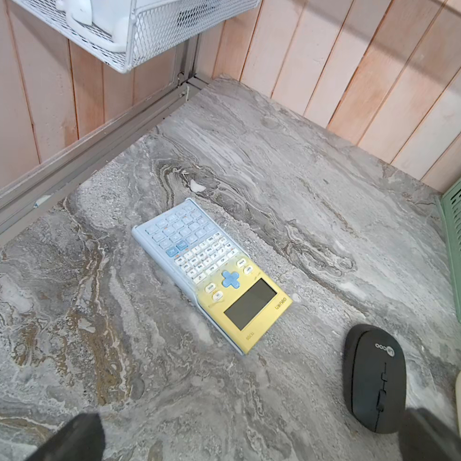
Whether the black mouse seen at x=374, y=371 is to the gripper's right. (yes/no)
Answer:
Yes
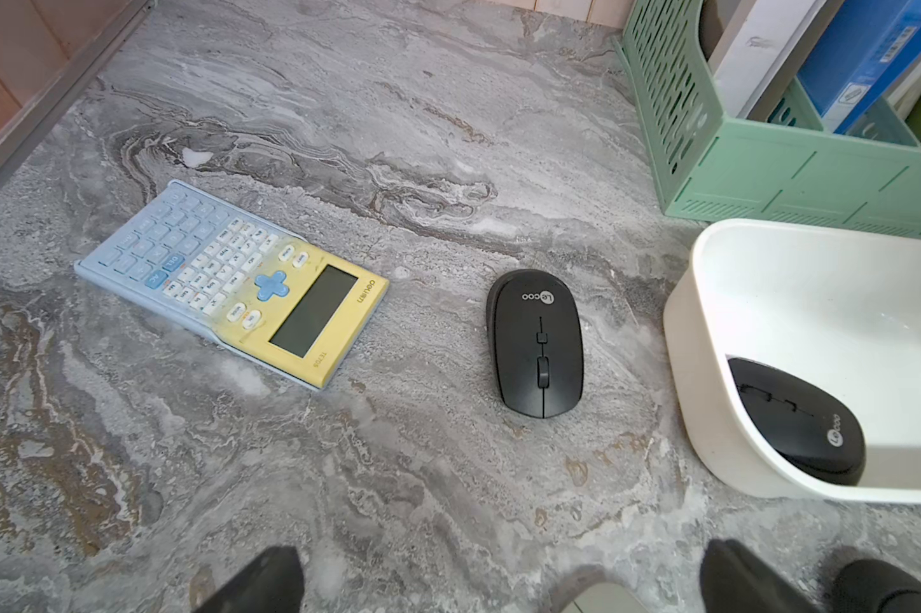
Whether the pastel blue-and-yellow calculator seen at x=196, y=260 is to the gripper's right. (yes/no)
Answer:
No
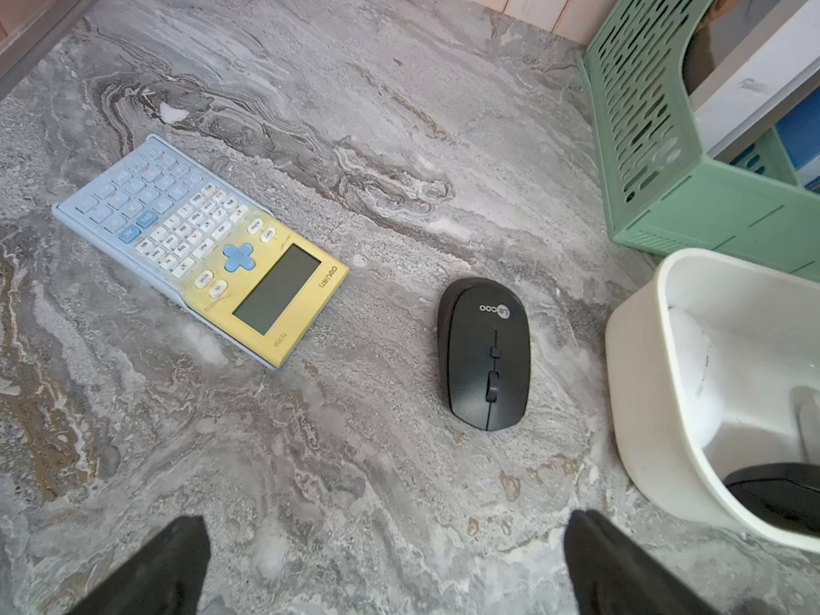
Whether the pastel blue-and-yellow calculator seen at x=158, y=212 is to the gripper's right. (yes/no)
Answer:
No
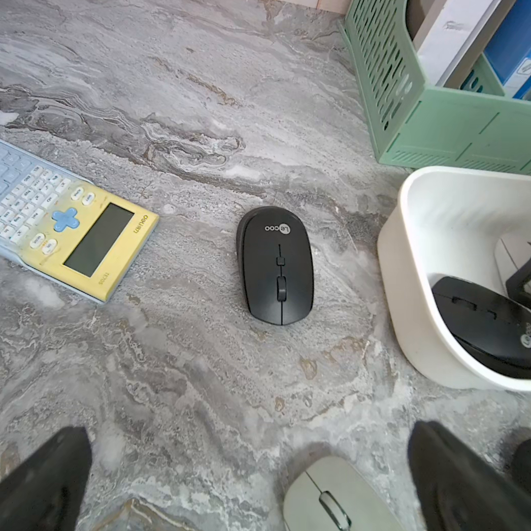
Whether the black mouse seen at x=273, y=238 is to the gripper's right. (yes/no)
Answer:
Yes
